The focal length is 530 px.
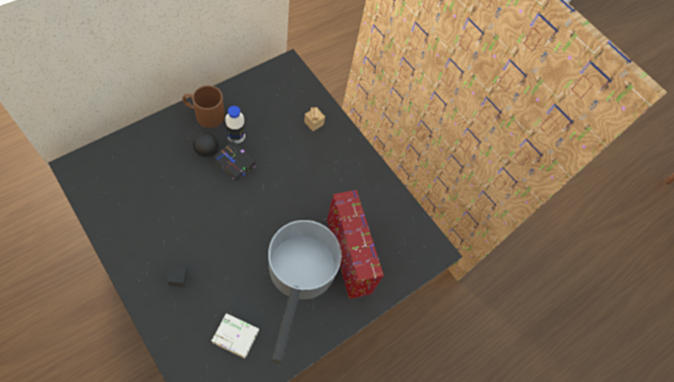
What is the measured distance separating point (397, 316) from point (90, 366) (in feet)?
3.60

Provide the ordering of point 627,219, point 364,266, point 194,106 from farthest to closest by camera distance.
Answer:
point 627,219
point 194,106
point 364,266

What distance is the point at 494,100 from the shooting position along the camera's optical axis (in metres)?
1.43

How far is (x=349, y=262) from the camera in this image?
1227 mm

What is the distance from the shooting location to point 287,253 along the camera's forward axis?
1336mm

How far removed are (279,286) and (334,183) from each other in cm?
33.0

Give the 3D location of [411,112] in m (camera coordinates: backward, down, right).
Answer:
(-1.790, -0.262, 0.250)

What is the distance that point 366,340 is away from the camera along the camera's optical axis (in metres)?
1.98

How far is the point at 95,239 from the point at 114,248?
53 millimetres

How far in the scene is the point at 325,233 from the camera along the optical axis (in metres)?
1.30

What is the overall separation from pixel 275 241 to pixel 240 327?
0.21 m

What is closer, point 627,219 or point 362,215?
point 362,215

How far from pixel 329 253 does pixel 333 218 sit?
0.10 meters

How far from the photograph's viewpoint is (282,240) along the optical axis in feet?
4.38

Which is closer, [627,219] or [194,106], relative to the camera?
[194,106]

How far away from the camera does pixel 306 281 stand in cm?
131.1

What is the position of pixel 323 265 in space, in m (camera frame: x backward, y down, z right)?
(-1.334, 0.186, -0.035)

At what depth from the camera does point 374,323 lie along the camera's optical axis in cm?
200.5

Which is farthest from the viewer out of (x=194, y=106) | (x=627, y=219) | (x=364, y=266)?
(x=627, y=219)

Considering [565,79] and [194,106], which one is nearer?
[565,79]

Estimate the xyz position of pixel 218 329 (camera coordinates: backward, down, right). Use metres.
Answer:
(-1.213, 0.314, -0.269)

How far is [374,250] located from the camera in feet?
3.97

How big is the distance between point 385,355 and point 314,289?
855mm
